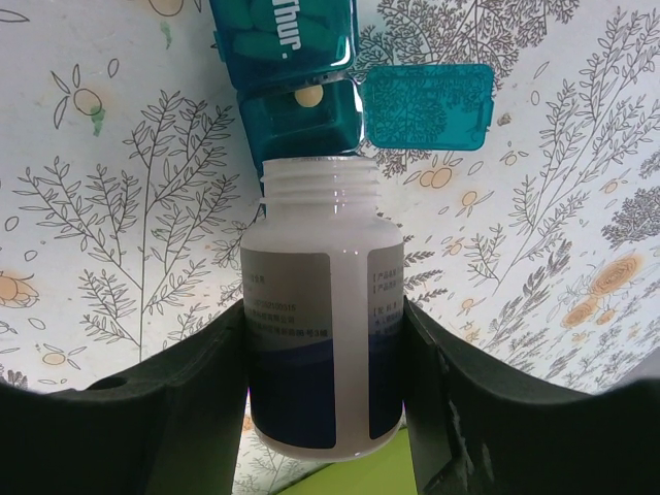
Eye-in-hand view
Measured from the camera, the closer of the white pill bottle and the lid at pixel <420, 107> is the white pill bottle.
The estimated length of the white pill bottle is 85 millimeters.
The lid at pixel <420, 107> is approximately 26 millimeters in width.
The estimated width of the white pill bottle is 46 millimeters.
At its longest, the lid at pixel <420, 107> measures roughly 40 millimeters.
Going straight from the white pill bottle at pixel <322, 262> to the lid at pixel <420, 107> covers 62 millimeters.
